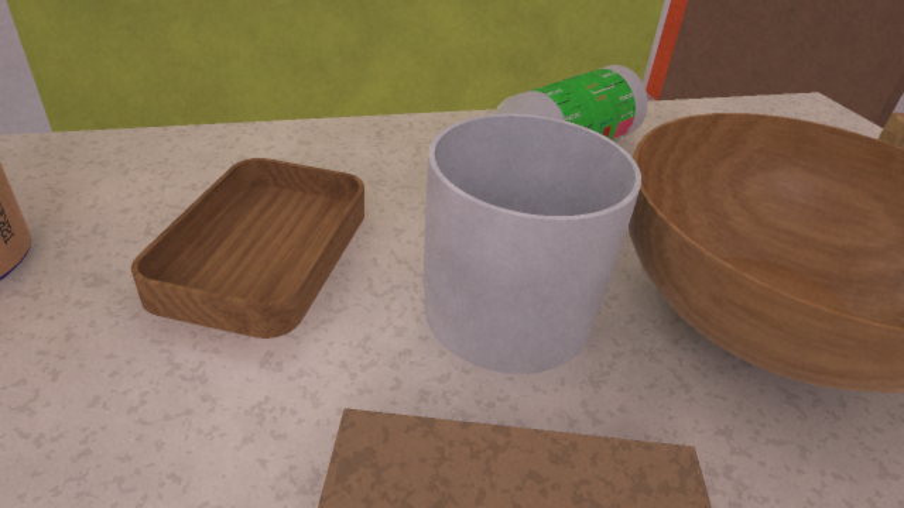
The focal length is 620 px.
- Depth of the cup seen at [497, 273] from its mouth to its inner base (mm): 79
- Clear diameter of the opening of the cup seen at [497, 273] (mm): 82
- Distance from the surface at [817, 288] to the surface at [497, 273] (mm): 198
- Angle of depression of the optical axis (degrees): 37
